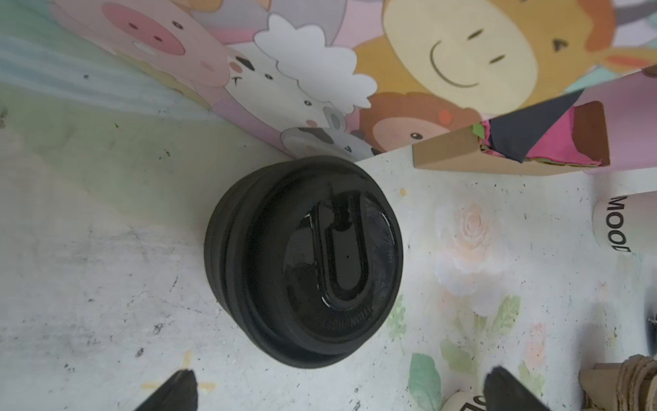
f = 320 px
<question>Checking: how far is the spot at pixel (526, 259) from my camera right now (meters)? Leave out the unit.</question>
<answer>0.301</answer>
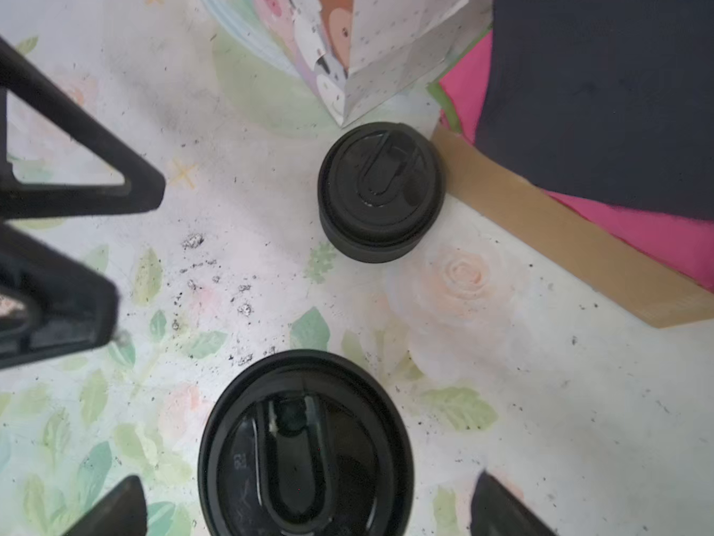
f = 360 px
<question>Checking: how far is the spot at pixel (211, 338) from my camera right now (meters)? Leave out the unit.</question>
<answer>0.258</answer>
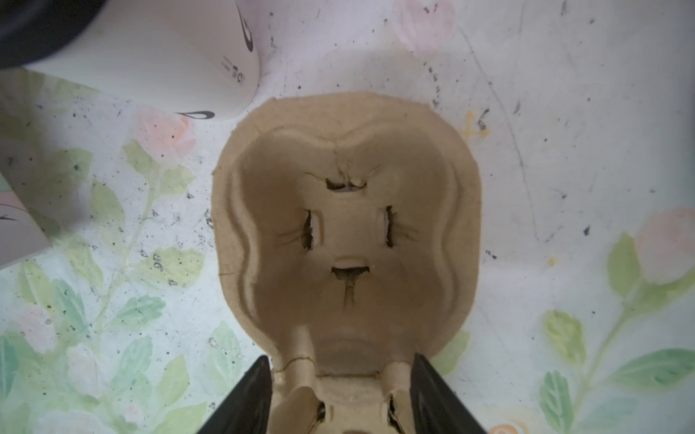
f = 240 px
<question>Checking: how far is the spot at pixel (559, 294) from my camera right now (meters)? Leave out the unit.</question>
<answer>0.163</answer>
